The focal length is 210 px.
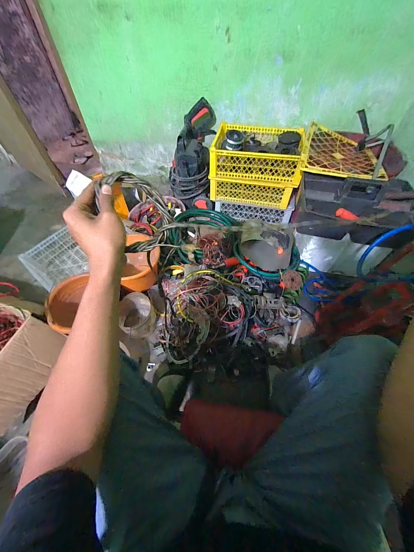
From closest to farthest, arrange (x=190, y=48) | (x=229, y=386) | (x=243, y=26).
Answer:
(x=229, y=386)
(x=243, y=26)
(x=190, y=48)

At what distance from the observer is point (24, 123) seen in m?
1.038

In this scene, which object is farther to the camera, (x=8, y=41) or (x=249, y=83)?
(x=8, y=41)

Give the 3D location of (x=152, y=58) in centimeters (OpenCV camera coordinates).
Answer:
(-24.7, -98.7, 95.8)

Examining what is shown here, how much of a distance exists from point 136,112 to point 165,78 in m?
0.240

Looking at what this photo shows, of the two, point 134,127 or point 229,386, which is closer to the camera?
point 229,386

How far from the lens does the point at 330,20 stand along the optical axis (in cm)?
75.3

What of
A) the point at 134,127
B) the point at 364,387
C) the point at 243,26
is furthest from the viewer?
the point at 134,127

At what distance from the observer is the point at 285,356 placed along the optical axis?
78.1 centimetres

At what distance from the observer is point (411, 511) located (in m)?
0.259

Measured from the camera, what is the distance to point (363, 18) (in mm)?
724

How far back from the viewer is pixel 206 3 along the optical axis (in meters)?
0.799

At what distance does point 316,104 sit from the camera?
0.951 metres

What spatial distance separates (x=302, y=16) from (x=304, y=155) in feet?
1.540

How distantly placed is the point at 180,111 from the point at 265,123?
43.5 centimetres

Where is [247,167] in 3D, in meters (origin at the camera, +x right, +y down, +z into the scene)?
(0.186, -0.494, 0.967)

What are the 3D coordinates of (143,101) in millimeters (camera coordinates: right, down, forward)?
(-333, -908, 1100)

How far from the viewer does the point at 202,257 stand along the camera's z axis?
991mm

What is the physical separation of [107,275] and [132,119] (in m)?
1.267

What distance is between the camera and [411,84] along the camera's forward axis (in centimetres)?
80.8

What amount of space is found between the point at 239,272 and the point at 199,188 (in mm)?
533

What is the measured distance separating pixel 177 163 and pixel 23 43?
1535mm

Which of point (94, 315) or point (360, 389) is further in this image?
point (360, 389)
